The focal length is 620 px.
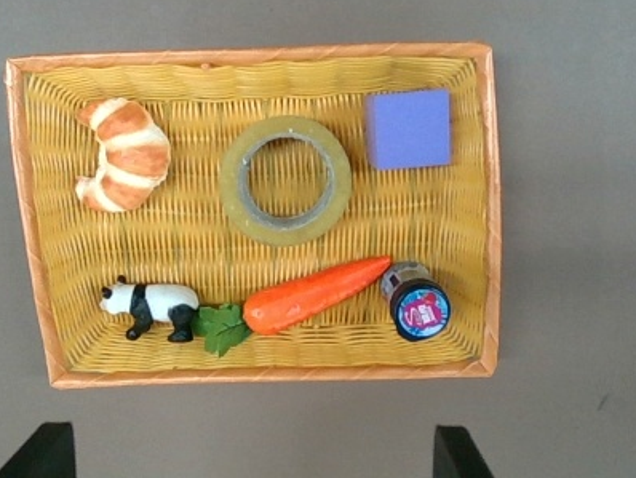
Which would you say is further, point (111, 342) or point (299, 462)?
point (299, 462)

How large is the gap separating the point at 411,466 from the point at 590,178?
332 mm

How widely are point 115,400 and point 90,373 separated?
0.079 metres

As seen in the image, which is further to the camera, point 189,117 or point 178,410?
point 178,410

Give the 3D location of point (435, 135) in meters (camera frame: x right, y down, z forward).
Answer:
(0.095, -0.084, 0.505)

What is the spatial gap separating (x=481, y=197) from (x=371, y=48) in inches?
6.06

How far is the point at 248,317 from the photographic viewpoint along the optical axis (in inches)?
21.88

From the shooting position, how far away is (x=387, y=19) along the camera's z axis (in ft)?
1.810

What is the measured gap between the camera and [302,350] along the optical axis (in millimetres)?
567

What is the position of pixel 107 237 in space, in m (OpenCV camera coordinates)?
(-0.197, -0.002, 0.571)

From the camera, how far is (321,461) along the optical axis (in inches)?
24.78

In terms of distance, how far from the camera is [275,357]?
1.832 ft

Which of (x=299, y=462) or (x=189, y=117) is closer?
(x=189, y=117)

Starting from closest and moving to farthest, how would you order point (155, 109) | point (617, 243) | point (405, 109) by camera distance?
1. point (405, 109)
2. point (155, 109)
3. point (617, 243)

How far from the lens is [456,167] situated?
550 millimetres

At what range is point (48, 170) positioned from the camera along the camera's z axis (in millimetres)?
527

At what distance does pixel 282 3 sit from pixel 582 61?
276 mm

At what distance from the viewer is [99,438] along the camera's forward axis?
2.015ft

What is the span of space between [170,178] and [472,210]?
27.1cm

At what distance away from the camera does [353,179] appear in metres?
0.570

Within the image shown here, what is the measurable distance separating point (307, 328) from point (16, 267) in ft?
0.929

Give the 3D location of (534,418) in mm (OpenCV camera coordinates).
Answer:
(216, 179, 630)

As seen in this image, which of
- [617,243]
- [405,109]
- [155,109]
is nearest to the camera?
[405,109]
